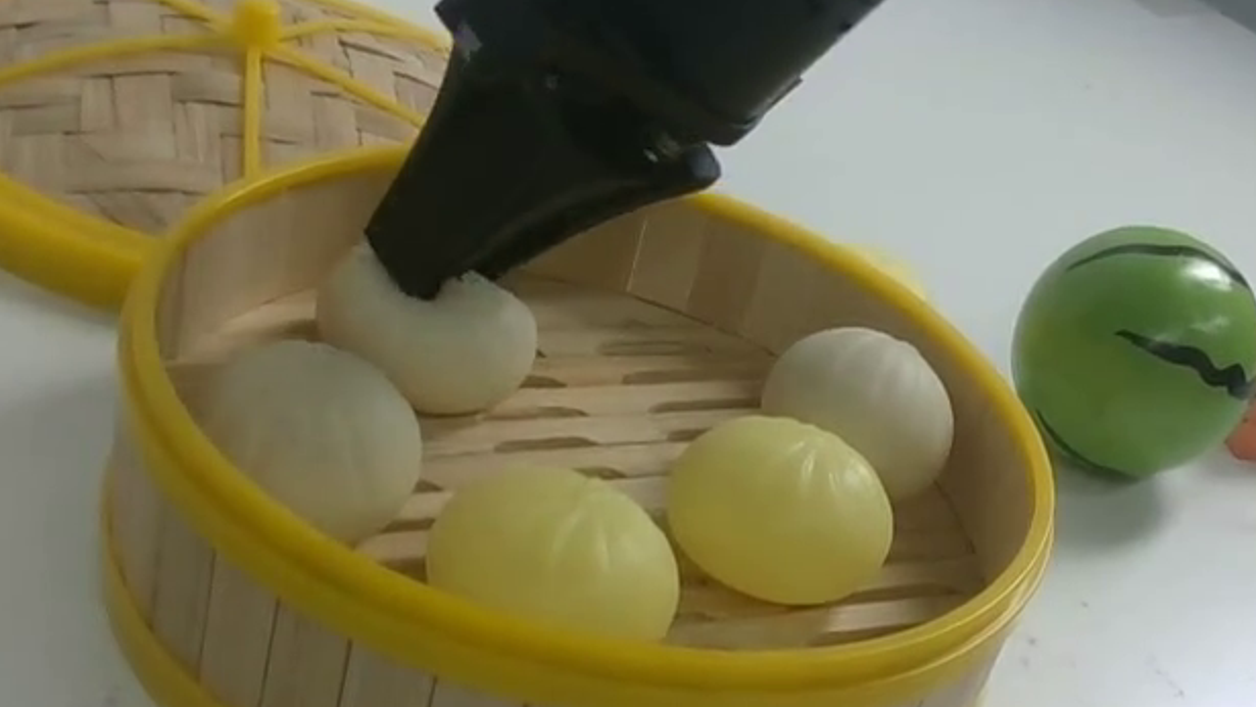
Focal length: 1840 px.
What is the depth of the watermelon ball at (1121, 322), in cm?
56.0
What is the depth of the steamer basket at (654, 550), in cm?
39.9
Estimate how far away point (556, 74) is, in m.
0.40
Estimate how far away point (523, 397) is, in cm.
48.8
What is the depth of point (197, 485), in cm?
36.6
